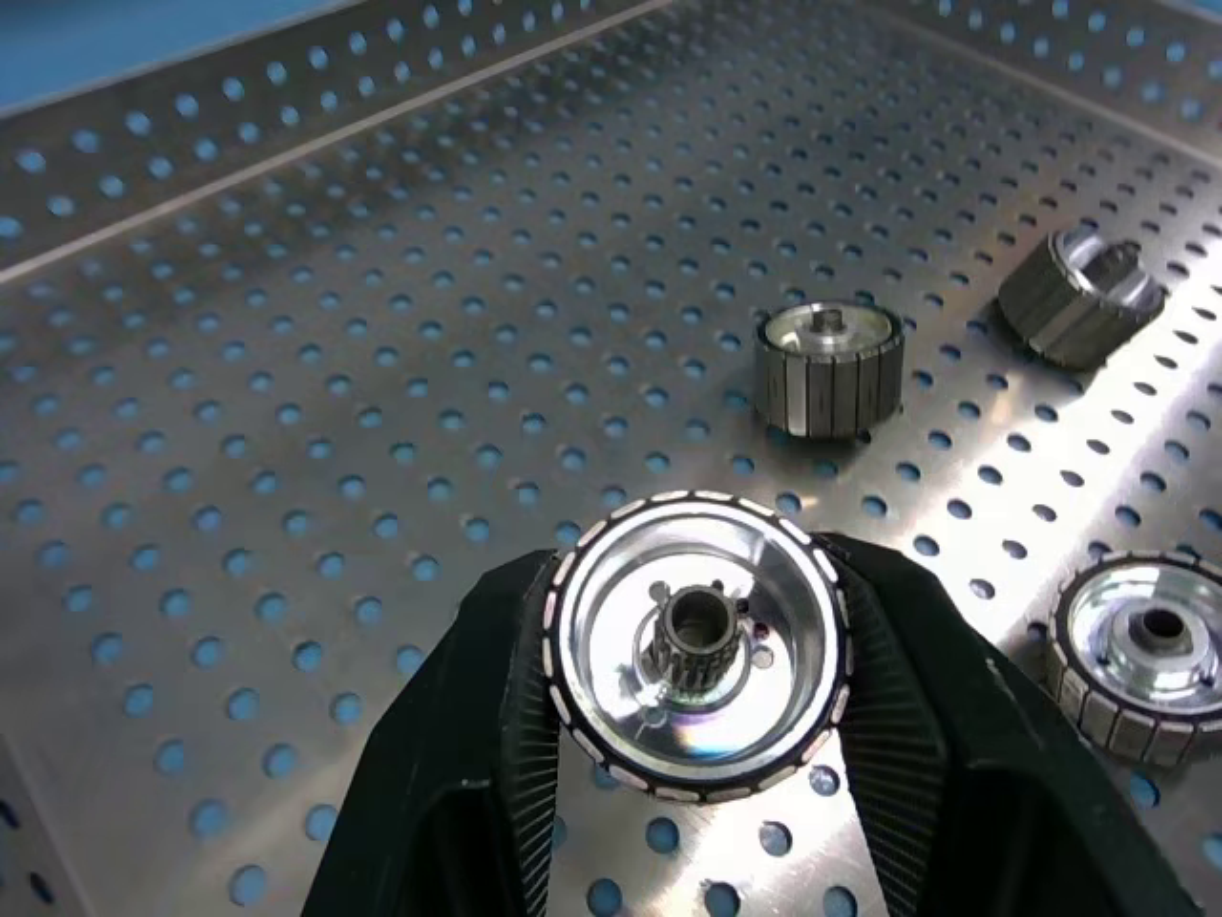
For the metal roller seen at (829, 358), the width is 4 cm.
